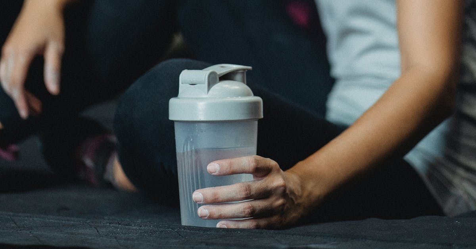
**Question:** I'm trying to figure out if point (142, 114) or the shaker bottle at (211, 130) is closer to the camera. Which? Reply in plain English.
**Answer:** It looks like the shaker bottle at (211, 130) is nearer.

**Question:** The white plastic bottle lid at (215, 95) from the shaker bottle at (211, 130), distance? Reply in plain English.
**Answer:** The distance is about 3.8cm.

**Question:** Range to the white plastic bottle lid? Reply in plain English.
**Answer:** Estimated at 71.9cm.

**Question:** Identify whichever of point (434, 194) and point (282, 204) lies farther from the camera. Reply in plain English.
**Answer:** Probably point (434, 194).

**Question:** distance from point (142, 114) to point (434, 194)? Reply in plain English.
**Answer:** roughly 41.0cm

**Question:** Point (282, 204) to point (186, 158), how far? Reply in plain English.
**Answer:** 11.5cm or so.

**Question:** Quick one: depth of point (186, 158)? Reply in plain English.
**Answer:** 75.7cm.

